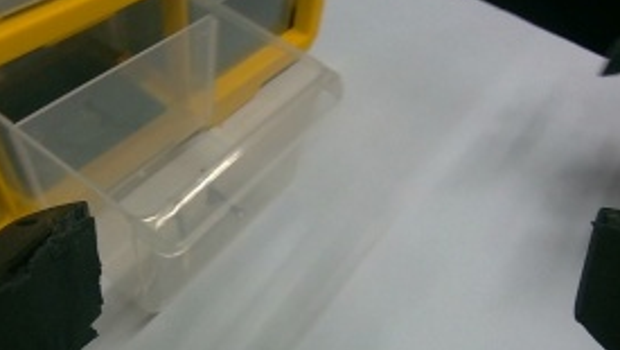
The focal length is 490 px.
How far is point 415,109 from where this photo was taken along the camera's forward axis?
1.267 feet

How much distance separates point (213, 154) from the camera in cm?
31.6

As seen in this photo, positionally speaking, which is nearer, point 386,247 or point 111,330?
point 111,330

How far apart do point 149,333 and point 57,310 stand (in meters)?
0.179

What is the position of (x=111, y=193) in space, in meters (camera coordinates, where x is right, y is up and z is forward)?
(-0.113, -0.010, 0.273)

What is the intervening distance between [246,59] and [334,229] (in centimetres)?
11.3

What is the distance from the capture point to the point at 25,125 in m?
0.182

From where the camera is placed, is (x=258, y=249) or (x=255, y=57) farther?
(x=258, y=249)

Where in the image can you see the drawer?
(186, 150)

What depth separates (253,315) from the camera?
0.253 m

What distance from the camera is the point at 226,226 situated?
27.0 centimetres

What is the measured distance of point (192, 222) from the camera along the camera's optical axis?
0.172 metres

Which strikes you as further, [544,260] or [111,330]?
[544,260]

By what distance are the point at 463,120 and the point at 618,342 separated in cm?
32.1

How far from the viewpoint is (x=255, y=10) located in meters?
0.326

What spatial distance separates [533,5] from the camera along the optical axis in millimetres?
581

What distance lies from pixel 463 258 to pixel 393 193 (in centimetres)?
6.1

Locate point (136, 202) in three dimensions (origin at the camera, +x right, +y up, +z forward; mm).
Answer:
(-102, -16, 283)
